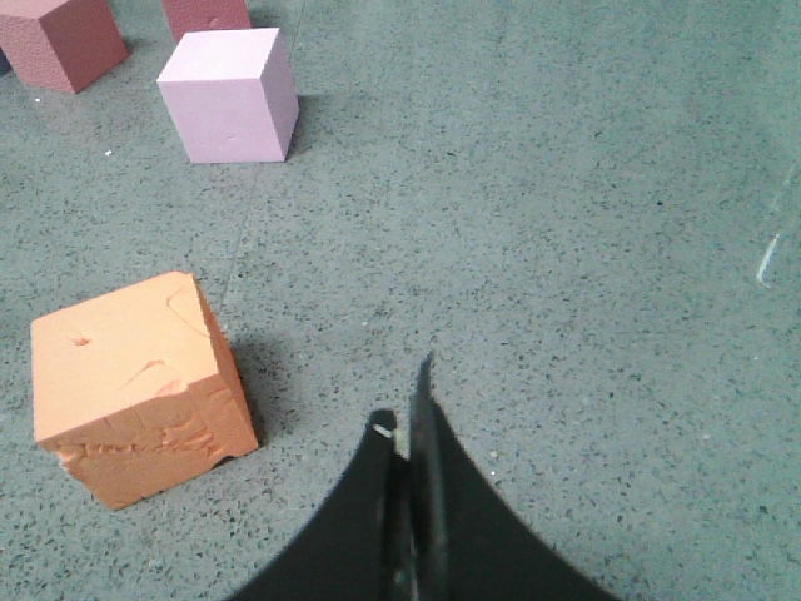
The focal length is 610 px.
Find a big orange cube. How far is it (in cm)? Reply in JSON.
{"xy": [140, 406], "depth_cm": 21.7}
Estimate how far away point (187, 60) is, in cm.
37.7
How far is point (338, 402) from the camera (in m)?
0.278
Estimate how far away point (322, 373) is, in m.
0.289
